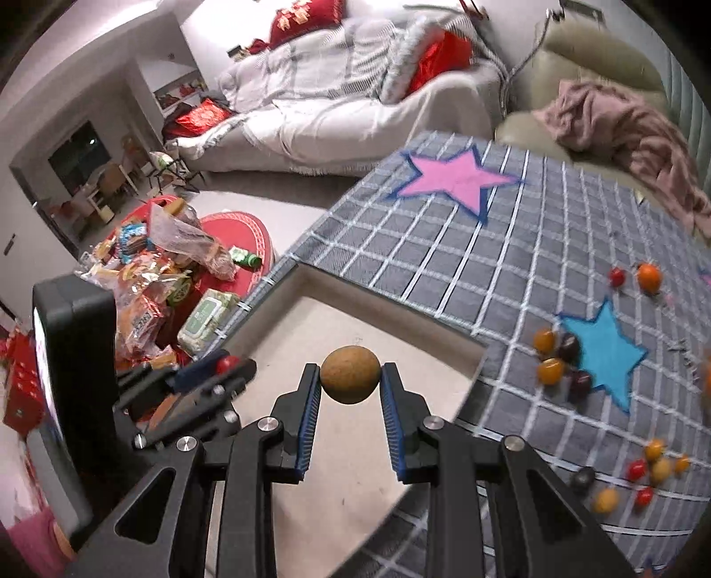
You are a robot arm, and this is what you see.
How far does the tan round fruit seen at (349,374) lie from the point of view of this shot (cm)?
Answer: 11.1 cm.
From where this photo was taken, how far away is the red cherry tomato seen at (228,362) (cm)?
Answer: 19.3 cm.
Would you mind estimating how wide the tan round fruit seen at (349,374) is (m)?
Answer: 0.027 m.
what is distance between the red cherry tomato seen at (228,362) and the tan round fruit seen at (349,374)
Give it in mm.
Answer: 125 mm.
